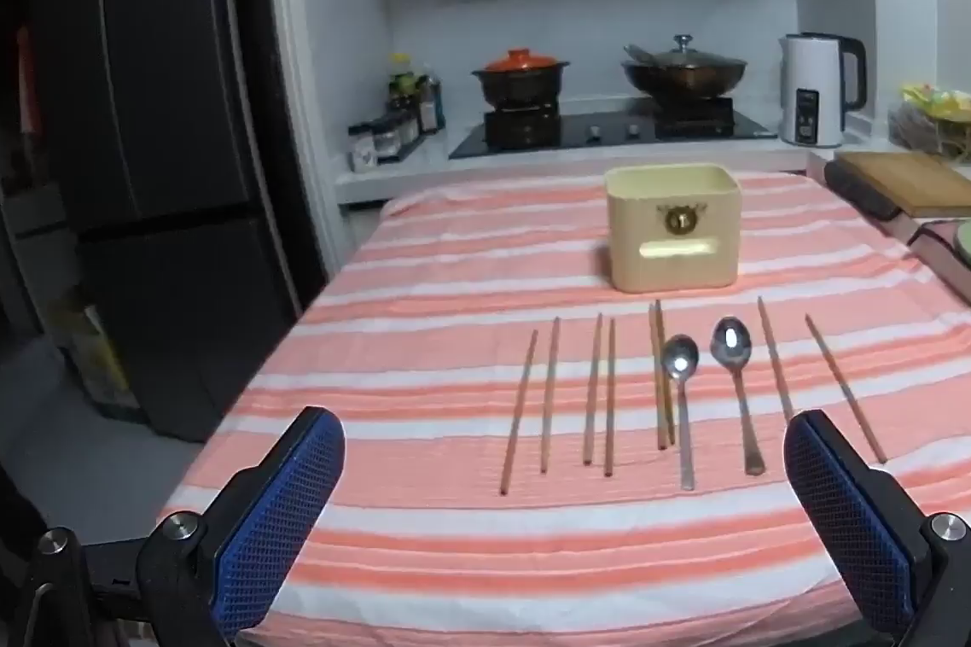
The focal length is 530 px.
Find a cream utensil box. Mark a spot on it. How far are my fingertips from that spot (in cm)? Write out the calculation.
Where the fingertips would meet: pixel (559, 400), depth ~ 13.1 cm
Cream utensil box: pixel (672, 216), depth ~ 60.1 cm
Forward = object depth - fingertip depth = 60.1 - 13.1 = 47.0 cm
Right of the fingertips ~ 13.1 cm
Down from the fingertips ~ -8.9 cm
Distance = sqrt(forward**2 + right**2 + down**2) = sqrt(47.0**2 + 13.1**2 + (-8.9)**2) = 49.6 cm
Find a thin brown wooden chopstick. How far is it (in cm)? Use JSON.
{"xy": [511, 446], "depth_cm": 42.2}
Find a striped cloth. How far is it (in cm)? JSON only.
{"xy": [426, 574], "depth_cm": 30.6}
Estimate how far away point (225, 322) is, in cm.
117.1
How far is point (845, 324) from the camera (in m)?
0.529
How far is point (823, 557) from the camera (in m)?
0.274
